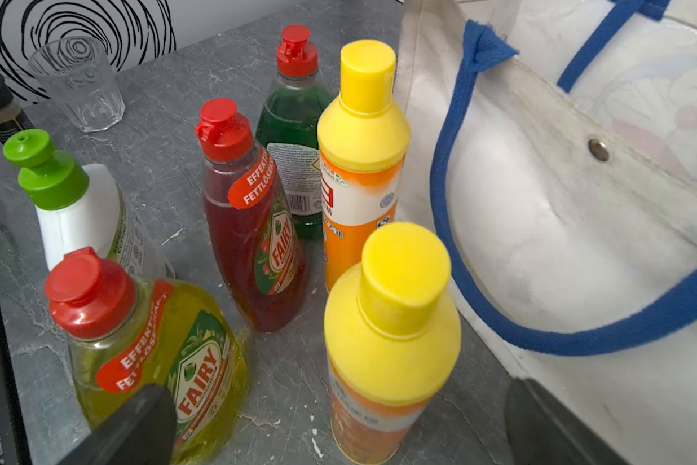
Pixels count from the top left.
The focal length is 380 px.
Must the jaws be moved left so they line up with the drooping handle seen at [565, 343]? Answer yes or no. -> no
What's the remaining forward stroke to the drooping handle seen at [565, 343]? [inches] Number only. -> 3.7
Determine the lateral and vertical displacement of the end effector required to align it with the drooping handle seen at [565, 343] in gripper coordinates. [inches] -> 5.1 right; 3.4 down
